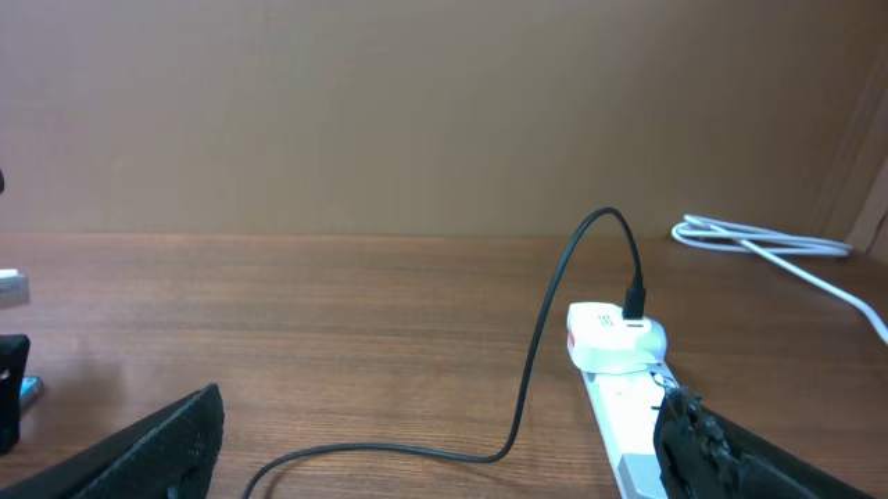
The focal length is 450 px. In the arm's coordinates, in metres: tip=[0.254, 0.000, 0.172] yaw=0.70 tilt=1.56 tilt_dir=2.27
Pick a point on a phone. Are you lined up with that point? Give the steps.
Phone: pixel (35, 386)
Going straight down, the gripper lands: below the image
Gap right in the image ≈ -0.327 m
Gap up in the image ≈ 0.203 m
Image right, in the arm's axes = (cos(yaw), sin(yaw)) = (cos(0.70), sin(0.70)) = (0.765, 0.644)
Image up, in the arm's axes = (-sin(yaw), cos(yaw)) = (-0.644, 0.765)
Move = gap right * image right + gap up * image up = -0.327 * (0.765, 0.644) + 0.203 * (-0.644, 0.765) = (-0.381, -0.055) m
New position = tip + move = (0.254, 0.000) + (-0.381, -0.055) = (-0.127, -0.055) m
Length of the move = sqrt((-0.381)^2 + (-0.055)^2) = 0.385 m
Lined up (within 0.02 m)? 0.385 >= 0.02, so no
